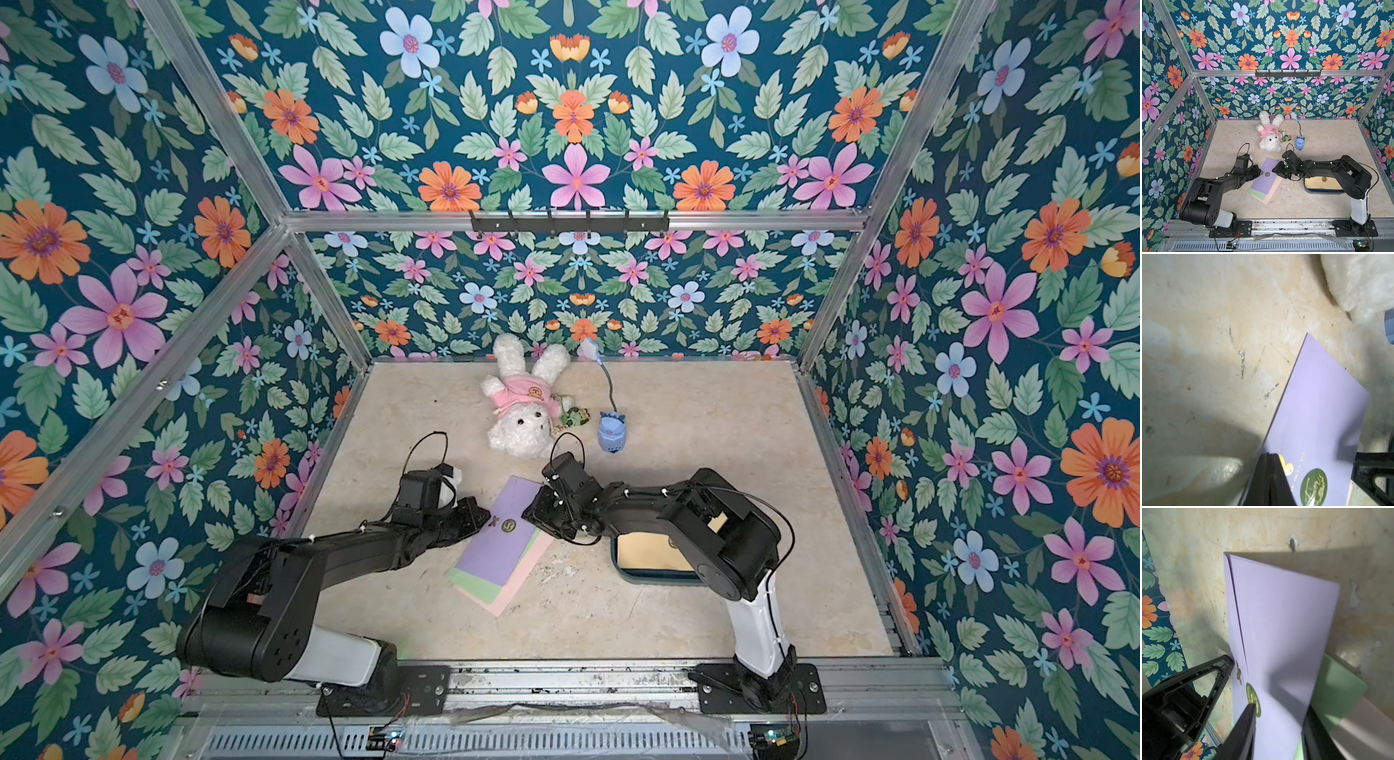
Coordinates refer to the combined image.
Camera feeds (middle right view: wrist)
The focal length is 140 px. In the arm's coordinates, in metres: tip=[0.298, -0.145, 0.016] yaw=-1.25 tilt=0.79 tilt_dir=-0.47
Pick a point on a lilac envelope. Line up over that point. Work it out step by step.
Lilac envelope: at (1316, 407)
Going straight down, the gripper lands at: (1267, 457)
Gap right in the picture ≈ 0.053 m
Gap up in the picture ≈ 0.029 m
Picture right, in the arm's axes = (cos(yaw), sin(yaw)) = (cos(-1.25), sin(-1.25)) = (0.315, -0.949)
Picture up, in the arm's axes = (-sin(yaw), cos(yaw)) = (0.949, 0.315)
Move = gap right × picture right + gap up × picture up = 0.053 × (0.315, -0.949) + 0.029 × (0.949, 0.315) = (0.044, -0.041) m
New position = tip + move = (0.298, -0.145) + (0.044, -0.041) = (0.342, -0.186) m
Length of the move = √(0.044² + (-0.041)²) = 0.060 m
Already lined up (within 0.02 m)? 0.060 ≥ 0.02, so no
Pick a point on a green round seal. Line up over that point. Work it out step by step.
Green round seal: at (1314, 487)
Going straight down, the gripper lands at: (1267, 457)
Gap right in the picture ≈ 0.049 m
Gap up in the picture ≈ -0.037 m
Picture right, in the arm's axes = (cos(yaw), sin(yaw)) = (cos(-1.25), sin(-1.25)) = (0.315, -0.949)
Picture up, in the arm's axes = (-sin(yaw), cos(yaw)) = (0.949, 0.315)
Move = gap right × picture right + gap up × picture up = 0.049 × (0.315, -0.949) + (-0.037) × (0.949, 0.315) = (-0.020, -0.058) m
New position = tip + move = (0.298, -0.145) + (-0.020, -0.058) = (0.278, -0.203) m
Length of the move = √((-0.020)² + (-0.058)²) = 0.061 m
Already lined up (within 0.02 m)? 0.061 ≥ 0.02, so no
